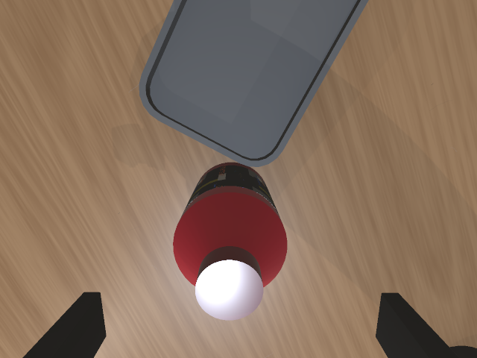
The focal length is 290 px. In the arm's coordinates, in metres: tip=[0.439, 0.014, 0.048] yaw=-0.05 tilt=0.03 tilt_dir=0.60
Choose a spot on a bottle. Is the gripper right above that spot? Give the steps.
Bottle: pixel (230, 241)
Going straight down, the gripper lands at: (239, 274)
Offset right in the image: about -0.004 m
Offset up in the image: about 0.008 m
Image right, in the arm's axes = (cos(yaw), sin(yaw)) = (cos(-0.05), sin(-0.05)) = (0.999, -0.050)
Image up, in the arm's axes = (-sin(yaw), cos(yaw)) = (0.050, 0.999)
Move = offset right * image right + offset up * image up = -0.004 * (0.999, -0.050) + 0.008 * (0.050, 0.999) = (-0.004, 0.008) m
Target = tip + move = (0.439, 0.014) + (-0.004, 0.008) = (0.435, 0.022) m
Length of the move = sqrt((-0.004)^2 + 0.008^2) = 0.009 m
Lined up (within 0.02 m)? 0.009 < 0.02, so yes
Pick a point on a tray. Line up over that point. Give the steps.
Tray: pixel (243, 70)
Going straight down, the gripper lands at: (239, 274)
Offset right in the image: about 0.006 m
Offset up in the image: about 0.100 m
Image right, in the arm's axes = (cos(yaw), sin(yaw)) = (cos(-0.05), sin(-0.05)) = (0.999, -0.050)
Image up, in the arm's axes = (-sin(yaw), cos(yaw)) = (0.050, 0.999)
Move = offset right * image right + offset up * image up = 0.006 * (0.999, -0.050) + 0.100 * (0.050, 0.999) = (0.011, 0.100) m
Target = tip + move = (0.439, 0.014) + (0.011, 0.100) = (0.450, 0.114) m
Length of the move = sqrt(0.011^2 + 0.100^2) = 0.101 m
Already lined up (within 0.02 m)? 0.101 >= 0.02, so no
